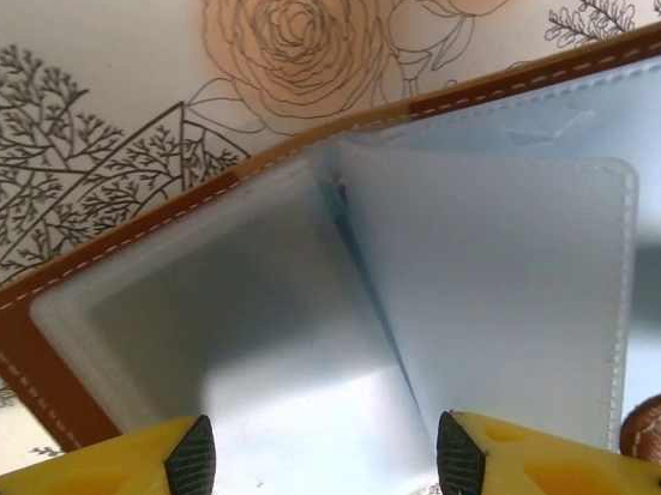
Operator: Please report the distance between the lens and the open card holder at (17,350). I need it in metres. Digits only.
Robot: 0.08
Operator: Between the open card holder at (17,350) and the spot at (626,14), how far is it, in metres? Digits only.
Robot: 0.15
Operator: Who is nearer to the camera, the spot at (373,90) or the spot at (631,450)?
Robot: spot at (631,450)
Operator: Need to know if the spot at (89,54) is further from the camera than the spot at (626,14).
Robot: no
